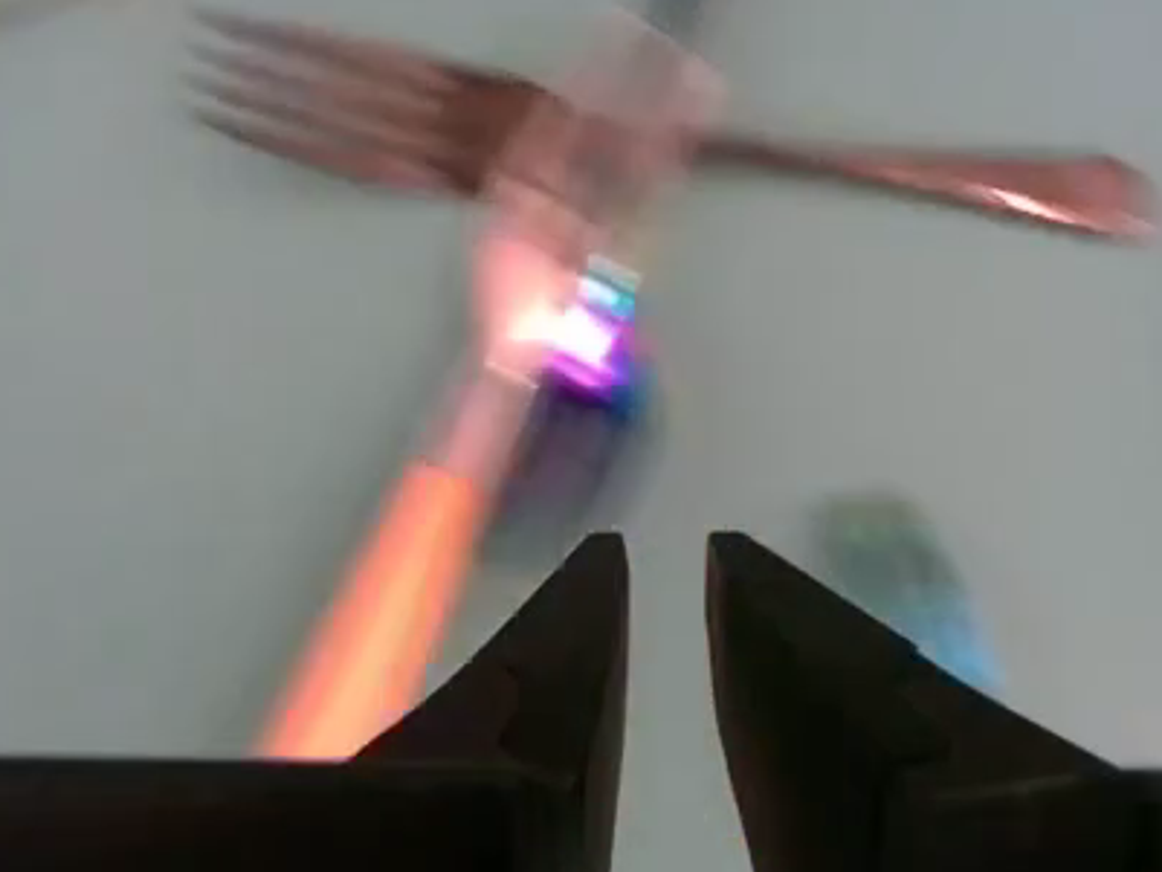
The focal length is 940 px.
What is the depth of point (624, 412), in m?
0.189
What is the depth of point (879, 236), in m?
0.209
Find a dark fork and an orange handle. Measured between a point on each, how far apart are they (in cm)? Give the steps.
Dark fork: pixel (395, 117), depth ≈ 18.2 cm
Orange handle: pixel (354, 682), depth ≈ 16.9 cm
Difference in the image plane ≈ 10.6 cm
Depth difference = 18.2 - 16.9 = 1.3 cm
Straight-line distance = √(difference in the image plane² + depth difference²) = √(10.6² + 1.3²) = 10.7 cm
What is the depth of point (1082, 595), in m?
0.219
